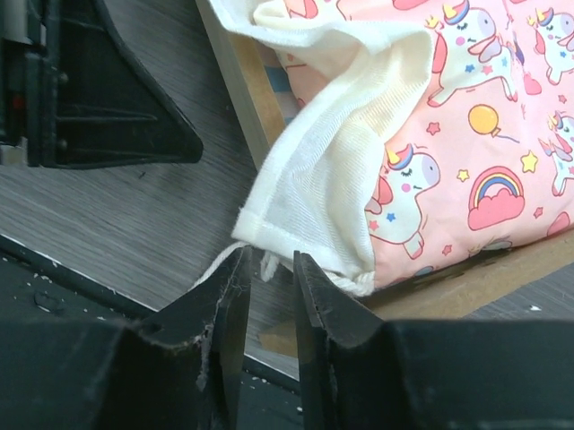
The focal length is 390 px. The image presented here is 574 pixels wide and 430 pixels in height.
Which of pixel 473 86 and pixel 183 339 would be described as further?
pixel 473 86

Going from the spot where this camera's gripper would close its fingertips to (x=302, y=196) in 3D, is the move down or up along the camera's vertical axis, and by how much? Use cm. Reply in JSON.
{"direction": "up", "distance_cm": 2.5}

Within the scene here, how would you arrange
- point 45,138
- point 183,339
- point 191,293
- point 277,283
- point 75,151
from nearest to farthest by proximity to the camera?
point 183,339
point 191,293
point 45,138
point 75,151
point 277,283

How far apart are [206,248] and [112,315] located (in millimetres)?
80

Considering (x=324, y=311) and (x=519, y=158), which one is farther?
(x=519, y=158)

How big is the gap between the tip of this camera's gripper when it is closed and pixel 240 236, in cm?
1.8

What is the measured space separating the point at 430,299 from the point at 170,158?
149 mm

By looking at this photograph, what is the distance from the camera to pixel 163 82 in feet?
1.055

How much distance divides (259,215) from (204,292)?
67 mm

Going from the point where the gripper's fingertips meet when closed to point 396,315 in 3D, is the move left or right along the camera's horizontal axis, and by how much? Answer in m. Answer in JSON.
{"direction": "right", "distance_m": 0.054}

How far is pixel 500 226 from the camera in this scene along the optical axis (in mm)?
199

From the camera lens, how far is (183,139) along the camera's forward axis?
20.8cm

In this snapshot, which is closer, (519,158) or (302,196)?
(302,196)

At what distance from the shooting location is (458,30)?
0.639 ft

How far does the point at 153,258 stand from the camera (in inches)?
11.13

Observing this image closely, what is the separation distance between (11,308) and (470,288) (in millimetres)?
274

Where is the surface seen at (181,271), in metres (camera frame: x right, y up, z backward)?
(-0.078, -0.042, -0.286)

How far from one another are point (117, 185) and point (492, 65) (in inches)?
10.02

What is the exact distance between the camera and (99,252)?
0.273m

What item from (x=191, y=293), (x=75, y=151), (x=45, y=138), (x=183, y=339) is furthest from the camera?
(x=75, y=151)

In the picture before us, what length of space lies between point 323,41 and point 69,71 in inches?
4.38

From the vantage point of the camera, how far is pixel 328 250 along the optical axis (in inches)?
7.10

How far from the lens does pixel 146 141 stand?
0.197m

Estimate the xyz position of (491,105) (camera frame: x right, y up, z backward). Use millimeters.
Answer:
(100, 54, -191)

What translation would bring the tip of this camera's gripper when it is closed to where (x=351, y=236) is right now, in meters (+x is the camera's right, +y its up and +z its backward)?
(0.037, 0.007, -0.038)

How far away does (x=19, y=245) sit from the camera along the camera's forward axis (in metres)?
0.261

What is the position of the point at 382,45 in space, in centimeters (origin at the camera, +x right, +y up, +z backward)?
(4.3, 7.6, -17.5)
